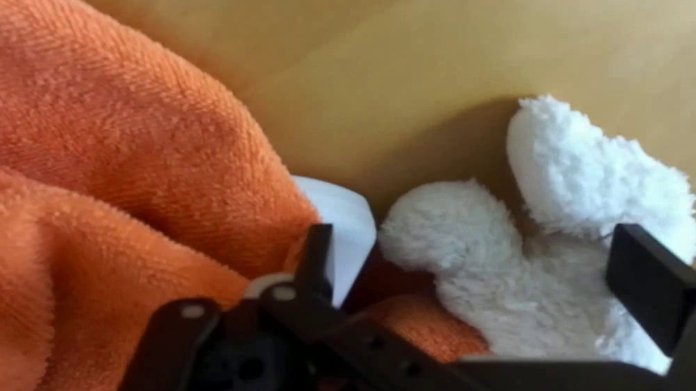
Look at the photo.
Of point [72, 92] and the white plush toy at [535, 281], the more distant from the viewpoint is the white plush toy at [535, 281].
Judging by eye, point [685, 67] is 178 millimeters from the camera.
The range from the camera to point [142, 310] is 135 millimeters.
The straight-line distance between point [293, 117] and the white plush toy at [535, 281] is 95 millimeters.
From where the picture was taken, point [293, 117] is about 172 millimeters away.
Looking through the camera, point [258, 106] is about 168 millimeters away.
Point [342, 211] sits 176 millimeters from the camera.
